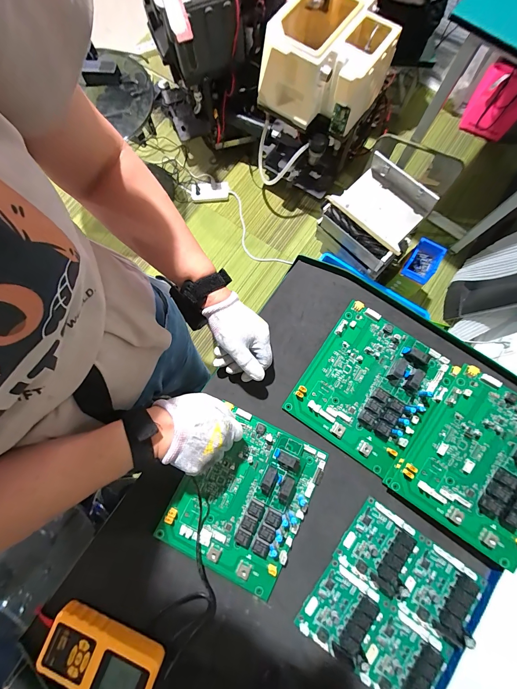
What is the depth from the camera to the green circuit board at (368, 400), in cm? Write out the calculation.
Edges: (411, 335), (334, 445)
Real size across the line of sight ≈ 19.6 cm
Apparent size = √((411 - 334)² + (445 - 335)²) = 134 px
Focal length ≈ 280 px
Distance = focal length · real size / apparent size = 280 · 19.6 / 134 = 41.0 cm
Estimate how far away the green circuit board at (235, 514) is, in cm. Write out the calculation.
Edges: (282, 430), (207, 568)
Real size across the line of sight ≈ 21.2 cm
Apparent size = √((282 - 207)² + (568 - 430)²) = 157 px
Distance = focal length · real size / apparent size = 280 · 21.2 / 157 = 37.8 cm
